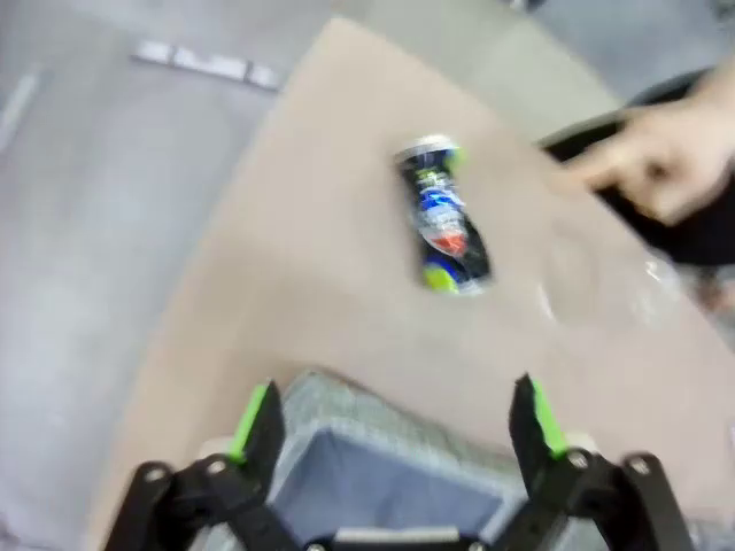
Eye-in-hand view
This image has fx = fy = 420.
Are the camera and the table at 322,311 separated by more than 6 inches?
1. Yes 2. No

1. Yes

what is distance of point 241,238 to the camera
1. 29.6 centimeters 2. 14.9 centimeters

1. 29.6 centimeters

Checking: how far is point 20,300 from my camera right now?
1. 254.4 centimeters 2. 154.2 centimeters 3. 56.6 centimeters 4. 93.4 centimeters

4. 93.4 centimeters

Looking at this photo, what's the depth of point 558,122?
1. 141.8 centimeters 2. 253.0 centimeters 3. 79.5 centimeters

1. 141.8 centimeters

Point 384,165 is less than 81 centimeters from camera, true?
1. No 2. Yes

2. Yes

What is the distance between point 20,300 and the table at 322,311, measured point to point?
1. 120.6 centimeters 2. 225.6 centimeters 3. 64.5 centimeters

1. 120.6 centimeters

